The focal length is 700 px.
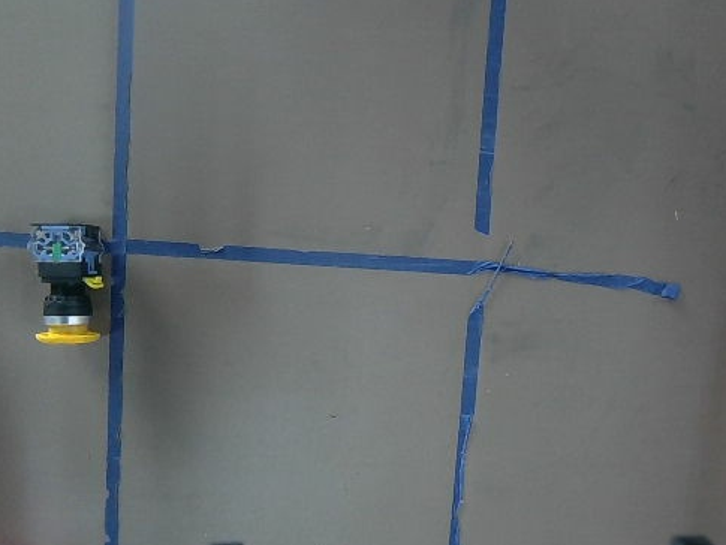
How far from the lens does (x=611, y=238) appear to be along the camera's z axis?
456mm

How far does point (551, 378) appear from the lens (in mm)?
464

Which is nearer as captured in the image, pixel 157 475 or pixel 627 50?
pixel 627 50

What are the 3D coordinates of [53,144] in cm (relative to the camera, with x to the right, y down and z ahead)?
(-20.6, -8.5, 47.9)

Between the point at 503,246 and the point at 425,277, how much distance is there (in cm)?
5.6

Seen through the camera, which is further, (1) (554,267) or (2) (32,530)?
(2) (32,530)

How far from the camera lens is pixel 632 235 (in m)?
0.455

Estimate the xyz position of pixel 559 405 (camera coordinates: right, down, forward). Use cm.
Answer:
(13.4, 9.0, 46.5)

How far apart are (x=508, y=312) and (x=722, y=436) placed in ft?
0.560

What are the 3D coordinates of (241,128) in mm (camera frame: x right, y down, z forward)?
(-80, -95, 469)

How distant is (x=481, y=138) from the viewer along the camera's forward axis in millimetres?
458

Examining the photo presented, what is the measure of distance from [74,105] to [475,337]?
1.012ft

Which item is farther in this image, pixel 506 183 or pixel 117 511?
pixel 117 511

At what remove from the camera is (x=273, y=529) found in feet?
1.587

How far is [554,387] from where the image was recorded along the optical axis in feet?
1.524

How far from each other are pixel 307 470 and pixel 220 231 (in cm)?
17.5

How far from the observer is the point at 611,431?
464mm

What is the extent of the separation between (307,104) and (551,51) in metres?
0.162

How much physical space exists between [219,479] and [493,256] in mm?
244

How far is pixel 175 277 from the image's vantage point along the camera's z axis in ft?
1.570

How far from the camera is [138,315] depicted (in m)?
0.482
